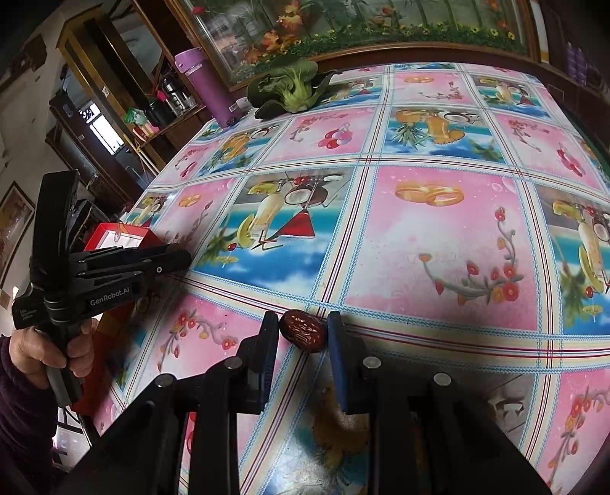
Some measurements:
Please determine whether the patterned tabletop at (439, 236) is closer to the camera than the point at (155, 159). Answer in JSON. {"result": true}
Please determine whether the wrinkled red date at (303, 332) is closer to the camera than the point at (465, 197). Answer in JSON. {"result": true}
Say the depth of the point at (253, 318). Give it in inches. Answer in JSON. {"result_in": 5.9}
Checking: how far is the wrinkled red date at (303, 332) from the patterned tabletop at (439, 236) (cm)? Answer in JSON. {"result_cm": 10.3}
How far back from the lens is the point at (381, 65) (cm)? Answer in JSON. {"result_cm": 34.0}
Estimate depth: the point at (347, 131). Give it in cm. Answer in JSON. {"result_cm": 24.2}
